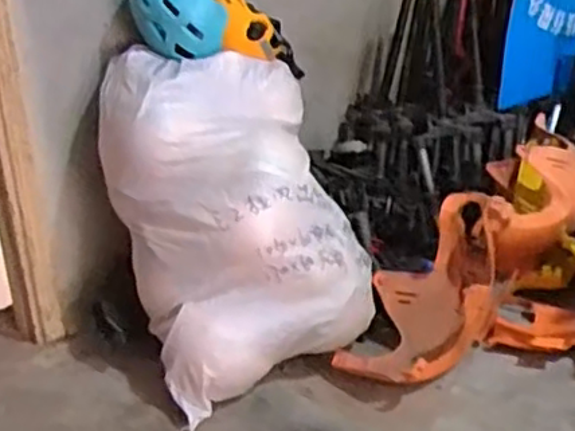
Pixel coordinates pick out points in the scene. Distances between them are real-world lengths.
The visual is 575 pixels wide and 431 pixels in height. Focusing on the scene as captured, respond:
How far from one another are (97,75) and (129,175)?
24.4 cm

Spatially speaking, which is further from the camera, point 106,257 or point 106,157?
point 106,257

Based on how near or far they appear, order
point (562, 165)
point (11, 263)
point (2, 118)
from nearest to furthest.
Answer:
point (2, 118)
point (11, 263)
point (562, 165)

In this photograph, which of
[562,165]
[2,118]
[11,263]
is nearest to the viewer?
[2,118]

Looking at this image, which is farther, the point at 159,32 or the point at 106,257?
the point at 106,257

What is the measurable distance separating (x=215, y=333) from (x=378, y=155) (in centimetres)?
71.3

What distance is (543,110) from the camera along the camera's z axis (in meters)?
2.071

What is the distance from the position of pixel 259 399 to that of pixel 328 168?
1.852 ft

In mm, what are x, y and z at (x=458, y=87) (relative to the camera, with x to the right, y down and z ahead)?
(423, -317, 2006)

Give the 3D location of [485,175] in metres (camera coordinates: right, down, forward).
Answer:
(0.483, -0.099, 1.983)

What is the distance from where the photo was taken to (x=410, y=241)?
1921 mm

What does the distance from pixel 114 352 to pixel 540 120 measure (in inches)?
46.80

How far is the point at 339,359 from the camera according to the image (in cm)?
171.4

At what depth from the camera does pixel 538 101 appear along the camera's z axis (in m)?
2.083

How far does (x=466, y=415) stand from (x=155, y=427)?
607mm

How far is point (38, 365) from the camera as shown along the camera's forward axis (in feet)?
5.305

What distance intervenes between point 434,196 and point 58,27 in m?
0.973

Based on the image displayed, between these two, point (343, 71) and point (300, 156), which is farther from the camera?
point (343, 71)

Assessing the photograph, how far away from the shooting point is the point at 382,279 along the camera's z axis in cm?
175.3

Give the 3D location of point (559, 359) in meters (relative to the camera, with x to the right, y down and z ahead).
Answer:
(0.580, 0.307, 1.743)

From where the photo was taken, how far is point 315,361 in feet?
5.686

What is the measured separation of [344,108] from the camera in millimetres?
2072

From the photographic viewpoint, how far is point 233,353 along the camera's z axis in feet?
4.876
